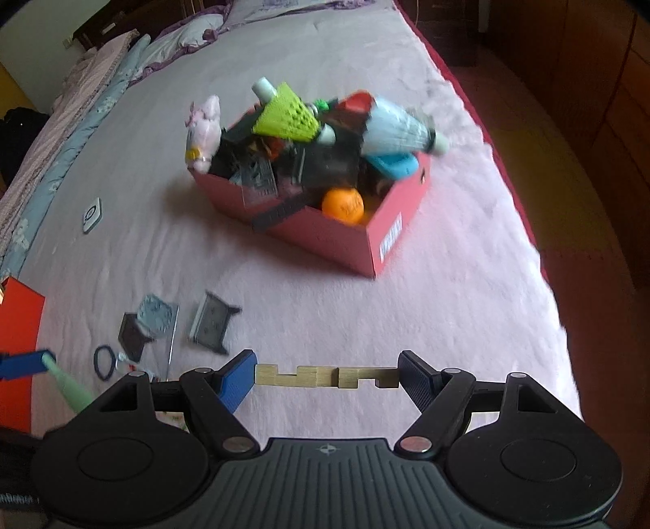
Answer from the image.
What's the distance from my viewpoint to the point at column 514, row 76? Answer: approx. 116.1 centimeters
From the camera's viewpoint, is the point at column 379, row 488 closer in than the point at column 374, row 297? Answer yes or no. Answer: yes
Is the point at column 535, row 318 nearer to the point the photo was taken from than the point at column 339, row 35? Answer yes or no. Answer: yes
Check whether the point at column 138, row 206 lies at a greater depth than the point at column 450, row 364. Answer yes or no. Answer: yes
Kindly provide the distance between the point at column 339, row 35 and the point at column 514, row 76. Answer: approx. 118.2 centimeters
